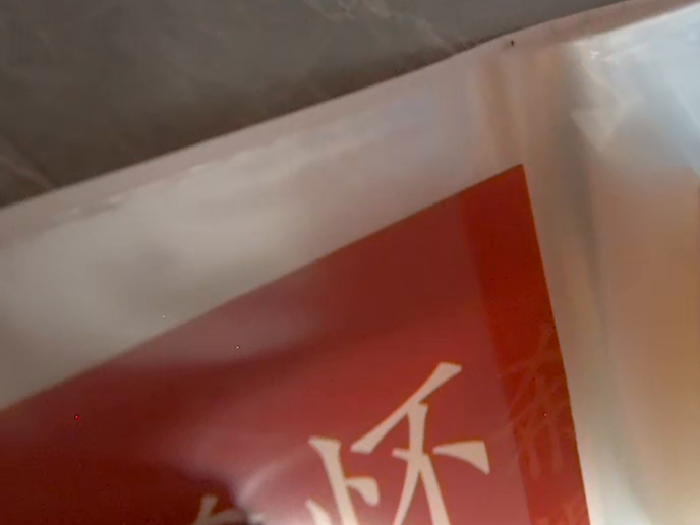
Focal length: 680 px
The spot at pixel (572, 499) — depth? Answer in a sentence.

The spot at pixel (572, 499) appears at a camera distance of 159 millimetres.

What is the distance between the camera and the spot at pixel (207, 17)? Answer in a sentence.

From the lens, the spot at pixel (207, 17) is about 118 millimetres away.

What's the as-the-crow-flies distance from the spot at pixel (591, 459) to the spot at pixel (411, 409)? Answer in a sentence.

Between the spot at pixel (591, 459) and the spot at pixel (411, 409), the distance is 52 millimetres.

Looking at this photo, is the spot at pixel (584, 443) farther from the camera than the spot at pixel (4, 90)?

Yes.

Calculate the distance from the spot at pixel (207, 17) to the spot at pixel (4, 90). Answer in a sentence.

Between the spot at pixel (207, 17) and the spot at pixel (4, 90), the distance is 30 millimetres.

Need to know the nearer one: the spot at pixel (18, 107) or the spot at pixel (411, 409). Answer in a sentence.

Depth-wise, of the spot at pixel (18, 107) and the spot at pixel (411, 409), the nearer is the spot at pixel (18, 107).

